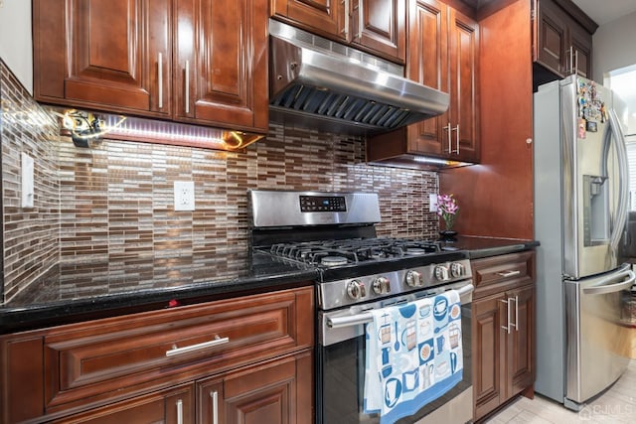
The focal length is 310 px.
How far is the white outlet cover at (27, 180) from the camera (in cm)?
87.1
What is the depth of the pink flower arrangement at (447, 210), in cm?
227.9
